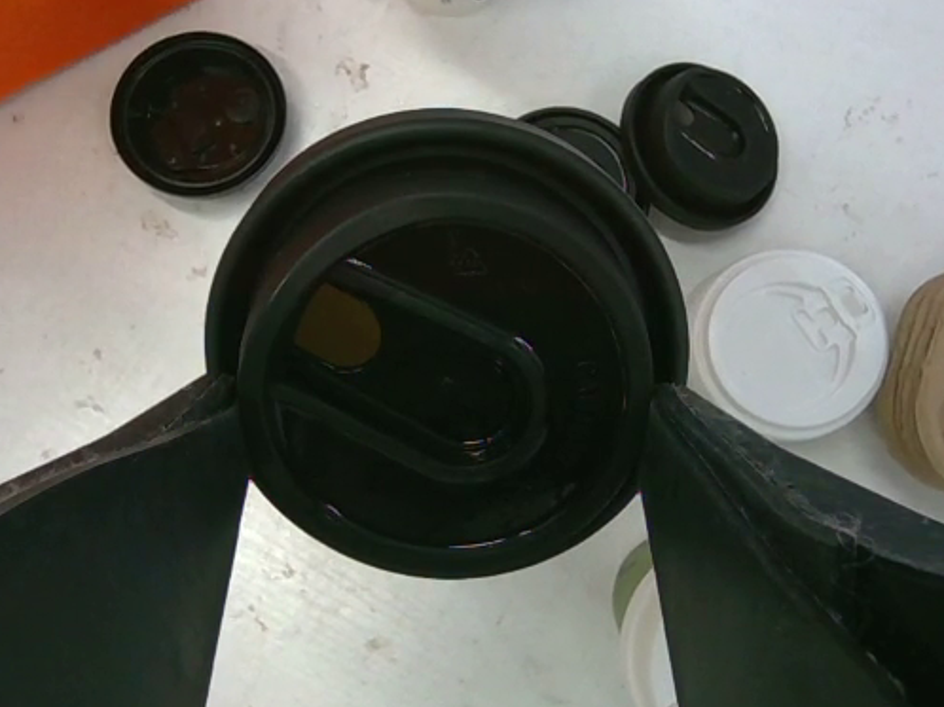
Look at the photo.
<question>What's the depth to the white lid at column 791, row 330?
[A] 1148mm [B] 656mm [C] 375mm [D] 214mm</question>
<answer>C</answer>
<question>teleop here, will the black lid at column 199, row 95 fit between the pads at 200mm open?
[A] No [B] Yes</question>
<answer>B</answer>
